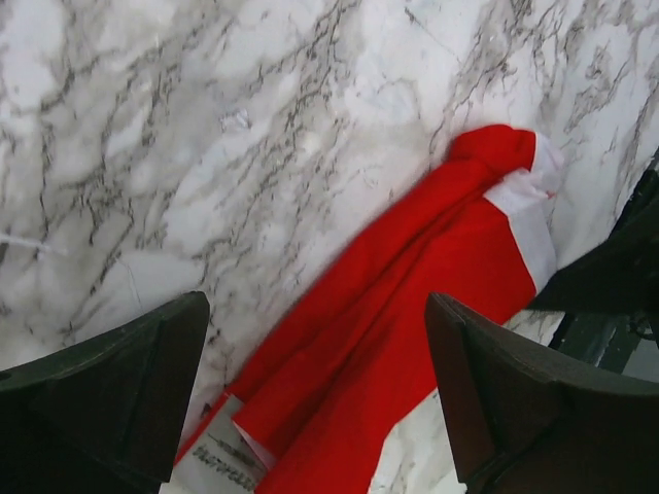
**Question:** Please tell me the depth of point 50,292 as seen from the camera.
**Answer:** Approximately 12.8 cm

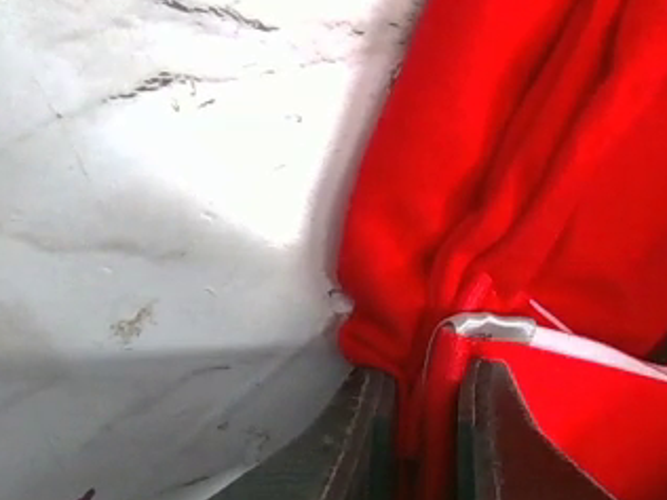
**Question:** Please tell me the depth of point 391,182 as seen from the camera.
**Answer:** Approximately 13.5 cm

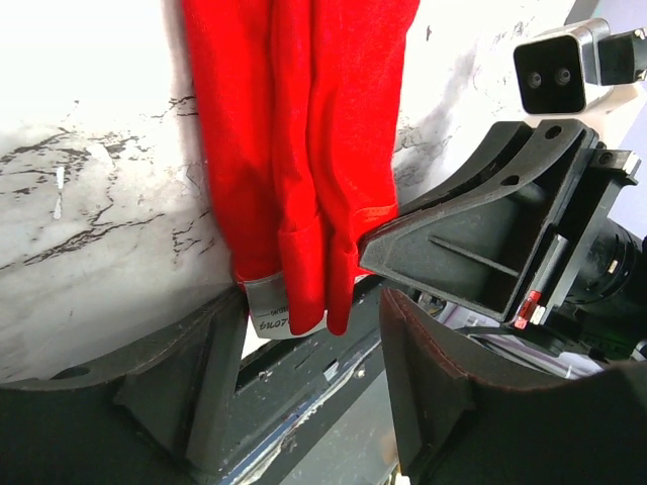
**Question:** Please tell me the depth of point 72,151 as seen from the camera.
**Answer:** Approximately 8.5 cm

